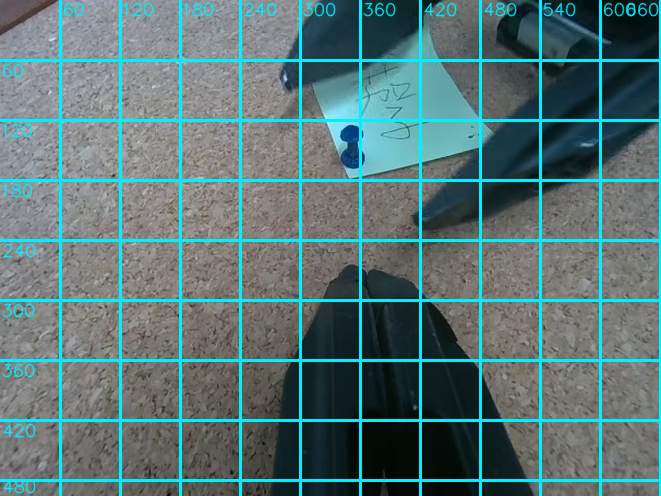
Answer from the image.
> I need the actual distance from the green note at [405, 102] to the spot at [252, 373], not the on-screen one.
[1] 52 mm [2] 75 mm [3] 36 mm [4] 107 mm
4
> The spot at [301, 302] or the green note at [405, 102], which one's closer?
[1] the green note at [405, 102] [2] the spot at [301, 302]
2
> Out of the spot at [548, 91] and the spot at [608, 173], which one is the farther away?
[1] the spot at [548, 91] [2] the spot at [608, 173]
2
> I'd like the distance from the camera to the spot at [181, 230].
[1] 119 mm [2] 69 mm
1
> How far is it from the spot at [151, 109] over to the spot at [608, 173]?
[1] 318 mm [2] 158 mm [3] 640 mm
2
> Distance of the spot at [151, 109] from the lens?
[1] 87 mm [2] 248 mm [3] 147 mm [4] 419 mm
3
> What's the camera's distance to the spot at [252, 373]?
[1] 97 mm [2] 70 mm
1
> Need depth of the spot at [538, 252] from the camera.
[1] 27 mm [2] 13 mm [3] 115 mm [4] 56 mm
3
